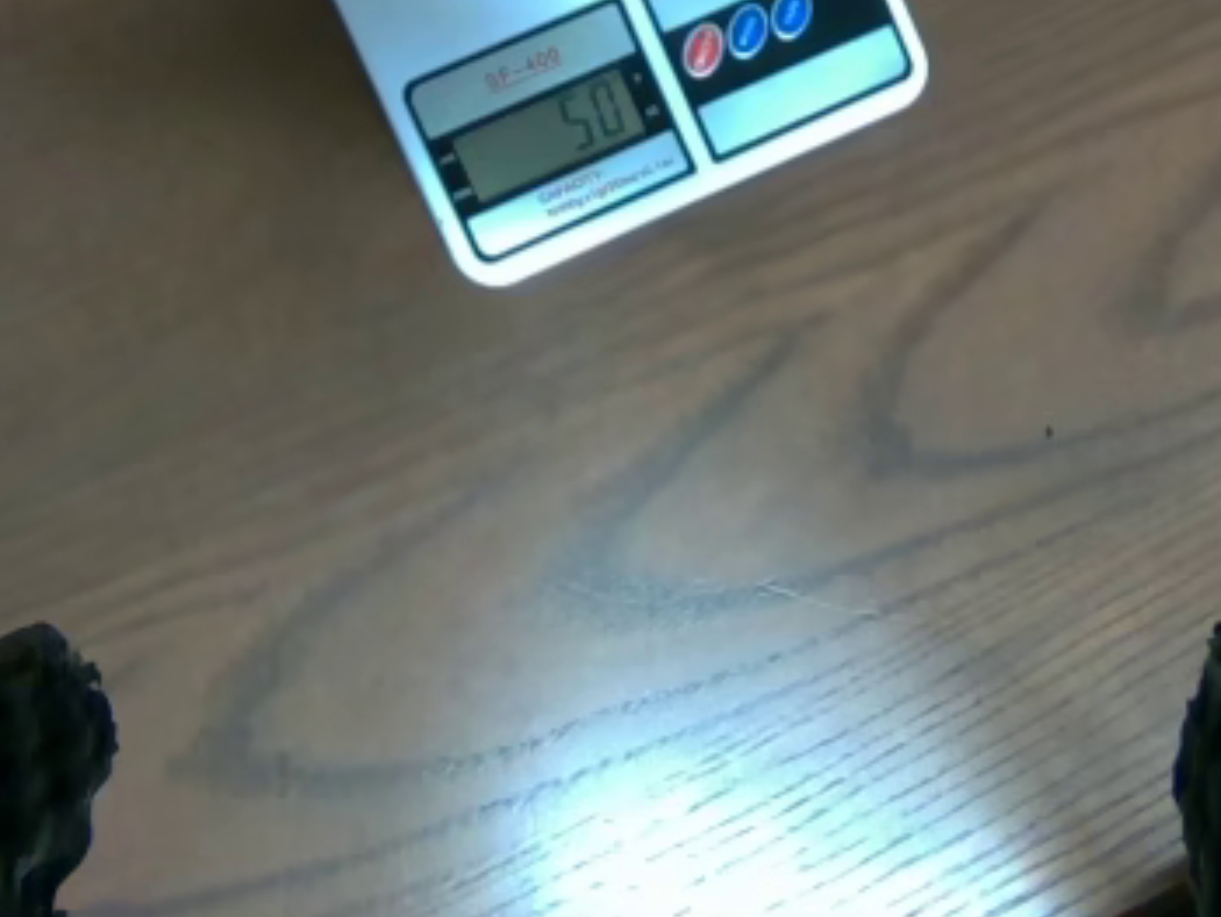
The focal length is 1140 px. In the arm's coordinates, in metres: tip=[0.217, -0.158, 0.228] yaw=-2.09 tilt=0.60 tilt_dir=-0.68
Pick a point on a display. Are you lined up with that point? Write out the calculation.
Display: pixel (580, 120)
Spot straight below the gripper: (560, 538)
Error right in the picture ≈ 0.002 m
Error up in the picture ≈ 0.117 m
Picture right, in the arm's axes = (cos(yaw), sin(yaw)) = (cos(-2.09), sin(-2.09)) = (-0.496, -0.868)
Picture up, in the arm's axes = (-sin(yaw), cos(yaw)) = (0.868, -0.496)
Move = error right × picture right + error up × picture up = 0.002 × (-0.496, -0.868) + 0.117 × (0.868, -0.496) = (0.101, -0.060) m
Target = tip + move = (0.217, -0.158) + (0.101, -0.060) = (0.318, -0.218) m
Length of the move = √(0.101² + (-0.060)²) = 0.117 m
Lined up (within 0.02 m)? 0.117 ≥ 0.02, so no
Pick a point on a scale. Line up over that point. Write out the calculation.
Scale: pixel (633, 33)
Spot straight below the gripper: (560, 538)
Error right in the picture ≈ 0.016 m
Error up in the picture ≈ 0.143 m
Picture right, in the arm's axes = (cos(yaw), sin(yaw)) = (cos(-2.09), sin(-2.09)) = (-0.496, -0.868)
Picture up, in the arm's axes = (-sin(yaw), cos(yaw)) = (0.868, -0.496)
Move = error right × picture right + error up × picture up = 0.016 × (-0.496, -0.868) + 0.143 × (0.868, -0.496) = (0.116, -0.085) m
Target = tip + move = (0.217, -0.158) + (0.116, -0.085) = (0.333, -0.243) m
Length of the move = √(0.116² + (-0.085)²) = 0.144 m
Lined up already (within 0.02 m)? 0.144 ≥ 0.02, so no
